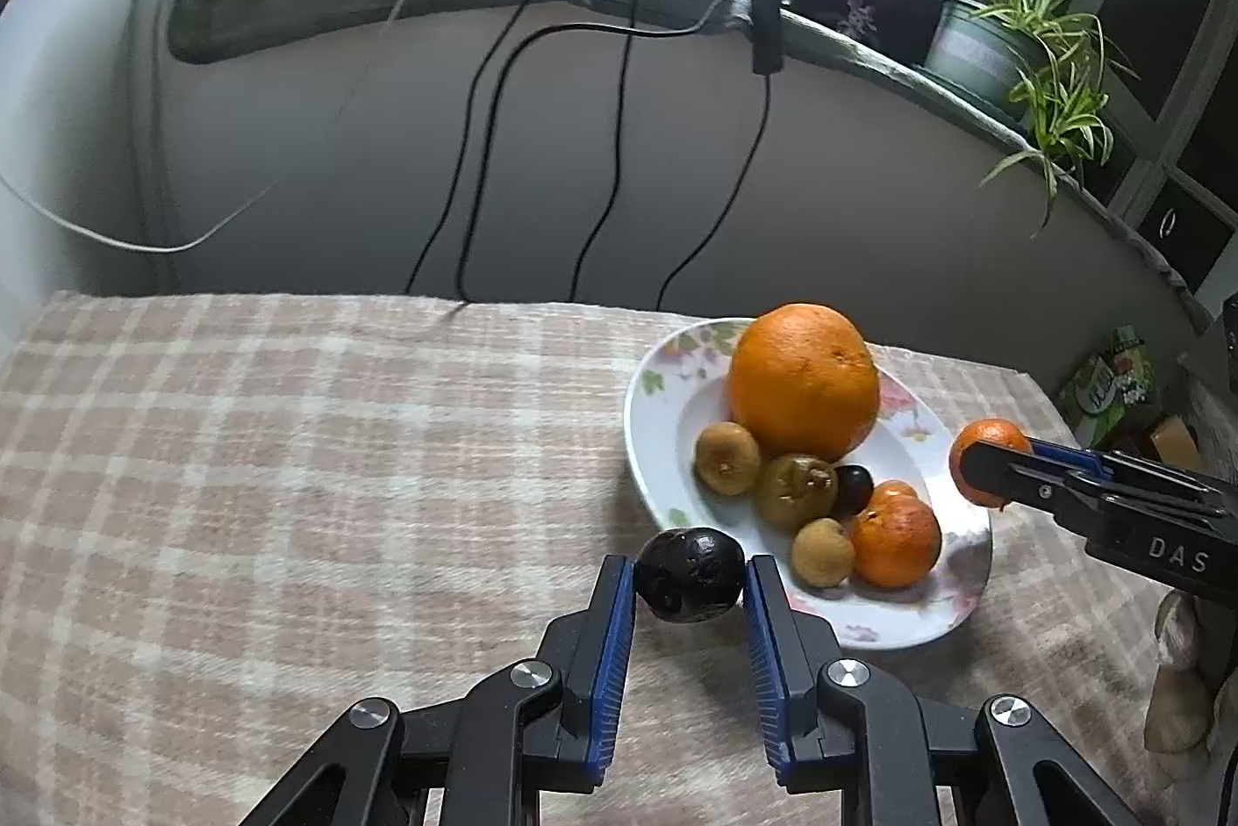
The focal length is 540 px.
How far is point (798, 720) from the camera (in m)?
0.071
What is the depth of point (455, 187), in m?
0.339
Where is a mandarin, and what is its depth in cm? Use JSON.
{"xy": [897, 540], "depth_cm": 19.2}
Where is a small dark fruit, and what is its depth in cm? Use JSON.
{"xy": [690, 576], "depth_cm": 11.0}
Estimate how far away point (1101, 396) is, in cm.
66.1
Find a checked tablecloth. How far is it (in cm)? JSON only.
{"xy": [261, 483], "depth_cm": 15.7}
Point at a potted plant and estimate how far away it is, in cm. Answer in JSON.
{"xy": [1006, 43], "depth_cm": 35.5}
